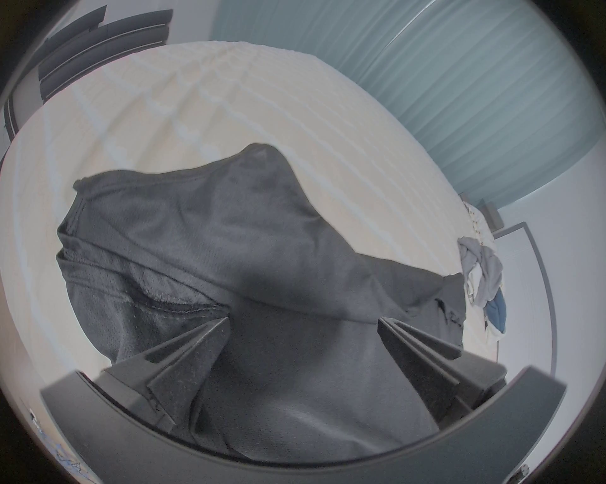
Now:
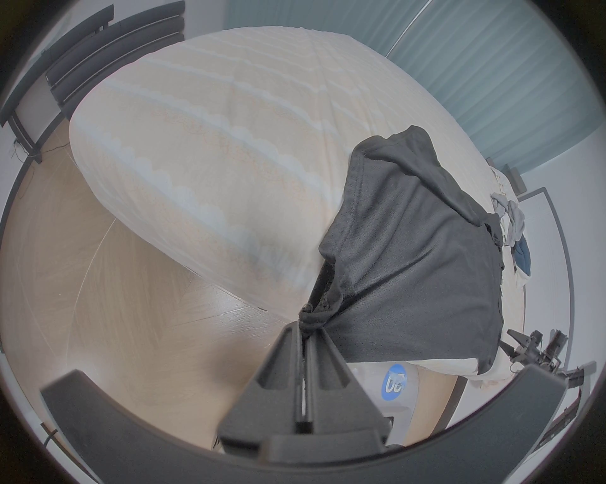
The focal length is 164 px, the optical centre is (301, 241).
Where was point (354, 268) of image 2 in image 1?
out of view
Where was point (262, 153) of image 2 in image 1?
out of view
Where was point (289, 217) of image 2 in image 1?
out of view
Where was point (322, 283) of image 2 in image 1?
out of view
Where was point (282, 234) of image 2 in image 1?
out of view
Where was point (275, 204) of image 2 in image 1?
out of view
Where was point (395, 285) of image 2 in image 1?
out of view
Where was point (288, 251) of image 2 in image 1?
out of view
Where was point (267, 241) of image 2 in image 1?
out of view
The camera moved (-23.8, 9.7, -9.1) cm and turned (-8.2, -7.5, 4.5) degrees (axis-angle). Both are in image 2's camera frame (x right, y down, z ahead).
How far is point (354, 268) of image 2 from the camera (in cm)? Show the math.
Match in image 1: out of view, so can't triangulate
Depth ≈ 12.5 cm
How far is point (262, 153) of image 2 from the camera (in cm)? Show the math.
Match in image 1: out of view, so can't triangulate
Depth ≈ 12.9 cm
